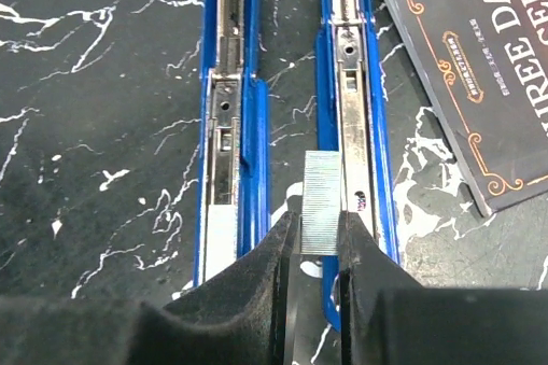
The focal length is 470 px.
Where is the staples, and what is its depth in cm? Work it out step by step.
Location: (321, 185)
Edges: (320, 255), (322, 151)
Size in the image = sqrt((322 - 320)**2 + (255 - 151)**2) = 104 px
True size ~ 3.3 cm
Depth = focal length * true size / size in the image = 470 * 3.3 / 104 = 14.9 cm
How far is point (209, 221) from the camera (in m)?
0.199
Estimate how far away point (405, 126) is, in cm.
23.7
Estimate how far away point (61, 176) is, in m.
0.231
